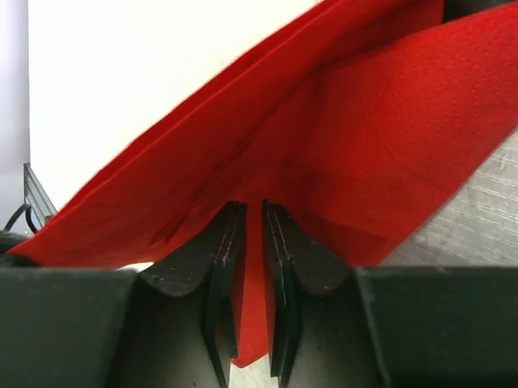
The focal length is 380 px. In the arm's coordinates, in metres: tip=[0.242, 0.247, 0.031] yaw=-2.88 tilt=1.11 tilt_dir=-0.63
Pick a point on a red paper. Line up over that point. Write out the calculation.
Red paper: pixel (356, 118)
Where the gripper would land: (246, 204)
Gap right in the image ≈ 0.041 m
Gap up in the image ≈ 0.034 m
Image right, in the arm's axes = (cos(yaw), sin(yaw)) = (cos(-2.88), sin(-2.88)) = (-0.966, -0.259)
Image up, in the arm's axes = (-sin(yaw), cos(yaw)) = (0.259, -0.966)
Move = gap right × image right + gap up × image up = 0.041 × (-0.966, -0.259) + 0.034 × (0.259, -0.966) = (-0.031, -0.043) m
Target = tip + move = (0.242, 0.247) + (-0.031, -0.043) = (0.211, 0.204) m
Length of the move = √((-0.031)² + (-0.043)²) = 0.053 m
Lined up already (within 0.02 m)? 0.053 ≥ 0.02, so no
